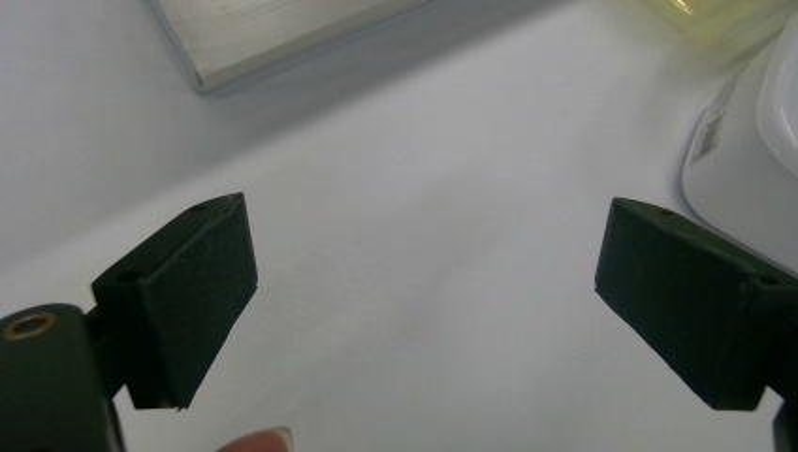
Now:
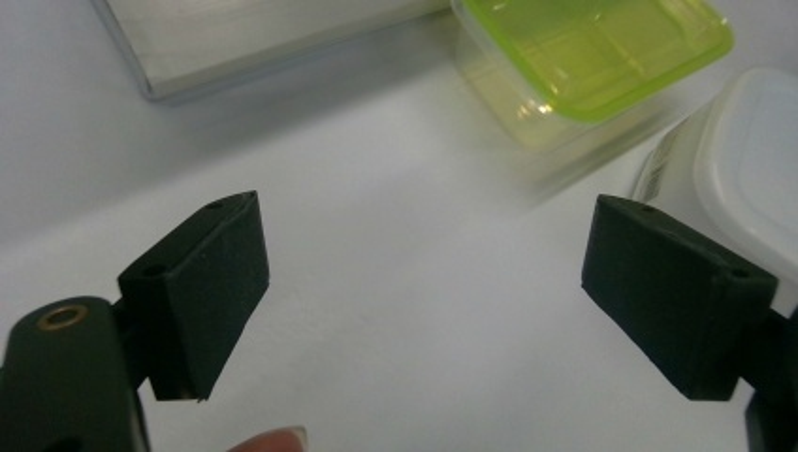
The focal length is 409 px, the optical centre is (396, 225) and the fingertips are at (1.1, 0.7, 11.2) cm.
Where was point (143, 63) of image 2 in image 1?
[193, 58]
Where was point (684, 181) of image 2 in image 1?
[746, 128]
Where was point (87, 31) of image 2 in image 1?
[143, 35]
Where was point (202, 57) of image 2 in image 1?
[246, 48]
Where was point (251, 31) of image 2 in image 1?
[290, 19]
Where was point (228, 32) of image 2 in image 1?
[269, 23]
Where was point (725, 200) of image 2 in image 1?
[796, 143]
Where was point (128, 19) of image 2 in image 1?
[178, 20]
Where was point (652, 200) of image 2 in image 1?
[709, 153]
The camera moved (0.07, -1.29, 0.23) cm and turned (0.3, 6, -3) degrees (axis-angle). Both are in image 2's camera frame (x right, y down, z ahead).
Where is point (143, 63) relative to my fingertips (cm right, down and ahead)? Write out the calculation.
Same point in image 1: (193, 58)
Lens distortion: small
Without the rotation = (193, 58) rotated by (-0.3, -6, 3) degrees = (147, 39)
Disparity in y = 39 - 63 = -24 px
Pixels from centre = 39 - 225 = -186 px
Depth = (focal length * move down - pixels from centre * move ahead) / disparity = (409 * (-1.29) - (-186) * 0.23) / (-24) = (-527.61 - (-42.78)) / (-24) = -484.83 / (-24) = 20.2 cm
Right of the camera = (x - centre x) * depth / focal length = (143 - 396) * 20.2 / 409 = -12.5 cm
Down from the camera = (y - centre y) * depth / focal length = (63 - 225) * 20.2 / 409 = -8.0 cm
From the fingertips = (right, down, depth) - fingertips = (-12.5, -8.0, 20.2) - (1.1, 0.7, 11.2) = (-13.6, -8.7, 9.0) cm
Would closing now pinch that exact spot? no
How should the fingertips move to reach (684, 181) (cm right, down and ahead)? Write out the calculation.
Same point in image 1: (746, 128)
Lens distortion: small
Without the rotation = (746, 128) rotated by (-0.3, -6, 3) degrees = (681, 154)
Disparity in y = 154 - 181 = -27 px
Pixels from centre = 154 - 225 = -71 px
Depth = (focal length * move down - pixels from centre * move ahead) / disparity = (409 * (-1.29) - (-71) * 0.23) / (-27) = (-527.61 - (-16.33)) / (-27) = -511.28 / (-27) = 18.9 cm
Right of the camera = (x - centre x) * depth / focal length = (684 - 396) * 18.9 / 409 = 13.3 cm
Down from the camera = (y - centre y) * depth / focal length = (181 - 225) * 18.9 / 409 = -2.0 cm
From the fingertips = (right, down, depth) - fingertips = (13.3, -2.0, 18.9) - (1.1, 0.7, 11.2) = (12.2, -2.7, 7.7) cm
Would closing now pinch that exact spot? no
